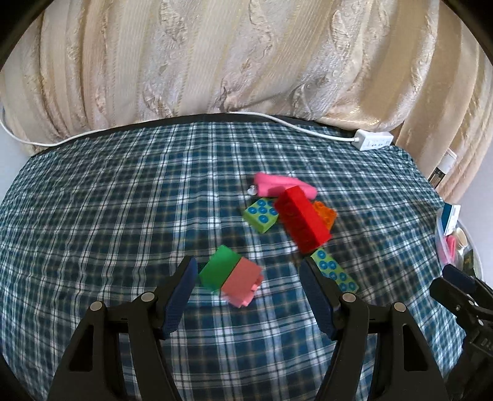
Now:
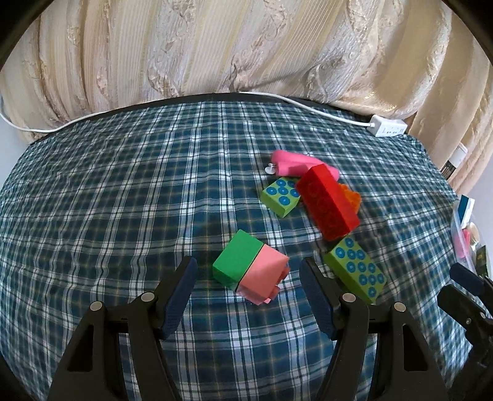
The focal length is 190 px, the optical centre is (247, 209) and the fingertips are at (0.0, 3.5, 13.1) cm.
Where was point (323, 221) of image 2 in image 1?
[297, 237]
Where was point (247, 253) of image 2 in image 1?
[227, 264]
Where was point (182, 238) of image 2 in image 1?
[176, 252]
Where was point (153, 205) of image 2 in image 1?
[151, 223]
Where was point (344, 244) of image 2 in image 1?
[317, 256]
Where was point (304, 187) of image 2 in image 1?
[281, 206]
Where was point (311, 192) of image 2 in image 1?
[287, 210]
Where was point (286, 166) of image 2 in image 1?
[265, 188]
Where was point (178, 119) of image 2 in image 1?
[172, 141]
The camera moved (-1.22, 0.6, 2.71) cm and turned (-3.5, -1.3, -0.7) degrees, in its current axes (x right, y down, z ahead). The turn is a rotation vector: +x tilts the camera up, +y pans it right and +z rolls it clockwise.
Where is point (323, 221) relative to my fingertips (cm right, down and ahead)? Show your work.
Same point in image 1: (297, 237)
Lens distortion: too large to triangulate
Estimated depth ≈ 15.9 cm
Right of the camera ≈ 6.7 cm
Down from the camera ≈ 1.1 cm
From the fingertips = (right, down, depth) - fingertips = (6.7, 1.1, 15.9) - (0.0, 3.5, 13.1) = (6.7, -2.4, 2.8) cm
Between the fingers? no
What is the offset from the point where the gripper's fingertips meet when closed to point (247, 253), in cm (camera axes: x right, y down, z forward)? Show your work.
Same point in image 1: (227, 264)
Lens distortion: small
With the camera's turn undone = (227, 264) rotated by (3.5, 1.3, 0.7) degrees = (231, 251)
Disparity in x = 231 - 247 = -16 px
Pixels from centre = 231 - 247 = -16 px
Depth = (focal length * move right - pixels from centre * move ahead) / disparity = (190 * (-1.22) - (-16) * 2.71) / (-16) = (-231.8 - (-43.36)) / (-16) = -188.44 / (-16) = 11.8 cm
Right of the camera = (x - centre x) * depth / focal length = (247 - 247) * 11.8 / 190 = 0.0 cm
Down from the camera = (y - centre y) * depth / focal length = (253 - 209) * 11.8 / 190 = 2.7 cm
From the fingertips = (right, down, depth) - fingertips = (0.0, 2.7, 11.8) - (0.0, 3.5, 13.1) = (0.0, -0.8, -1.3) cm
Between the fingers? yes
